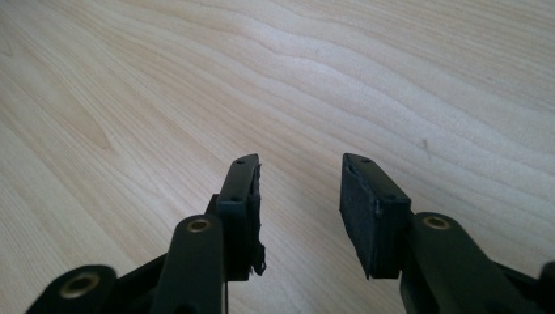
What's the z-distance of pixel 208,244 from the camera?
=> 61 millimeters.
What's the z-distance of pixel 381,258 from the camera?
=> 71 millimeters.
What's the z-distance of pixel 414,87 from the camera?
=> 142 millimeters.
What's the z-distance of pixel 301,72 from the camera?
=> 160 millimeters.
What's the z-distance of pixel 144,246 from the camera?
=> 159 millimeters.
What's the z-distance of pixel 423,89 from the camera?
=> 140 millimeters.
